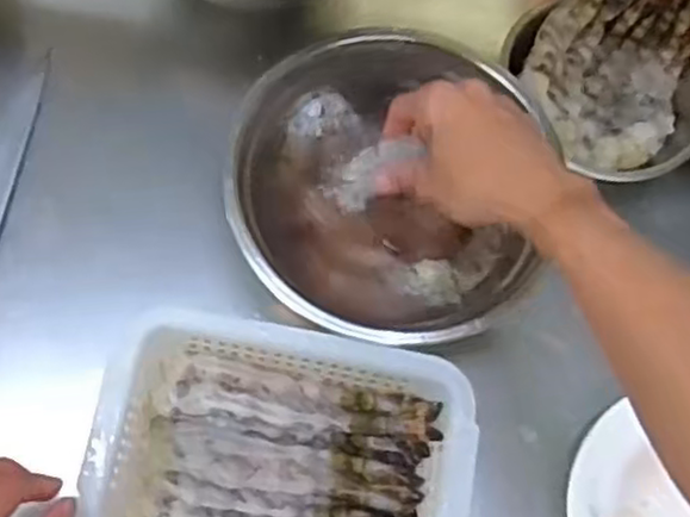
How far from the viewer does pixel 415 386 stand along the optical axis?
54.5cm

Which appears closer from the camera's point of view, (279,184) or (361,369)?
(361,369)

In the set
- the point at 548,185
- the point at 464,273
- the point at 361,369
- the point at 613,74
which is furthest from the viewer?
the point at 613,74

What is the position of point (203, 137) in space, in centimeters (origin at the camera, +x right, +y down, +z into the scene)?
(-11.9, -9.9, 68.2)

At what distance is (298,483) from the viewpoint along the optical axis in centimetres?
54.0

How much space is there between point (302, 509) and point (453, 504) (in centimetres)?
9.8

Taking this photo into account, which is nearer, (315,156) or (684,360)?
(684,360)

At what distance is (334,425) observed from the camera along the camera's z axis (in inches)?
21.16

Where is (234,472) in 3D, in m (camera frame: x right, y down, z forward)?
(-0.074, 0.141, 0.533)

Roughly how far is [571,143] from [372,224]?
0.522 feet

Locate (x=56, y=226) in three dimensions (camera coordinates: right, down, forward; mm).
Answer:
(-219, -24, 607)

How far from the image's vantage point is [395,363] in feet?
1.763

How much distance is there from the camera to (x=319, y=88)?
0.636m

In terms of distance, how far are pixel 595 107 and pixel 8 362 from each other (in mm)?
480

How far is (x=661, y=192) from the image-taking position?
2.289 feet

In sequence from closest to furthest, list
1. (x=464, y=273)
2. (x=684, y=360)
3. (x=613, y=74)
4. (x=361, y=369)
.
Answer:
(x=684, y=360) → (x=361, y=369) → (x=464, y=273) → (x=613, y=74)

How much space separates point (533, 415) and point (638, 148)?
0.700 feet

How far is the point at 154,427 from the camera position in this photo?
1.750ft

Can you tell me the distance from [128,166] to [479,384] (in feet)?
1.038

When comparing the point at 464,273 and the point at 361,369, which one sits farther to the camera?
the point at 464,273

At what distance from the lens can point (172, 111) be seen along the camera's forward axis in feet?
2.271

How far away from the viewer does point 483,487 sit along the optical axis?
0.595 meters

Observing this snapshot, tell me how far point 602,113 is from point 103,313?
16.19 inches
